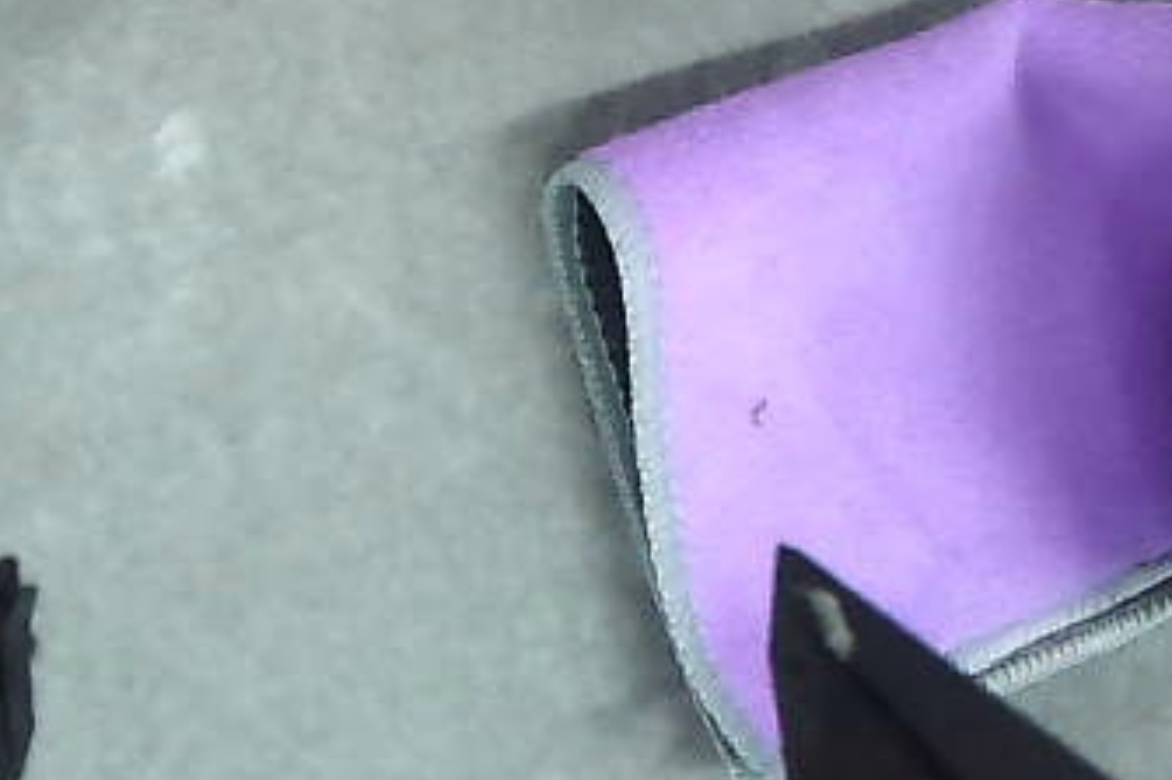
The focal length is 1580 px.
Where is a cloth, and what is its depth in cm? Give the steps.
Position in the image: (981, 313)
Edge pixels: (999, 2), (1045, 672)
Apparent size = sqrt((1045 - 999)**2 + (672 - 2)**2) = 672 px
Physical size ~ 13.0 cm
Depth = focal length * physical size / apparent size = 1580 * 13.0 / 672 = 30.6 cm
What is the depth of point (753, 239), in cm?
26.5
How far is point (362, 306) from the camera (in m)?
0.267
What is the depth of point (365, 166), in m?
0.266
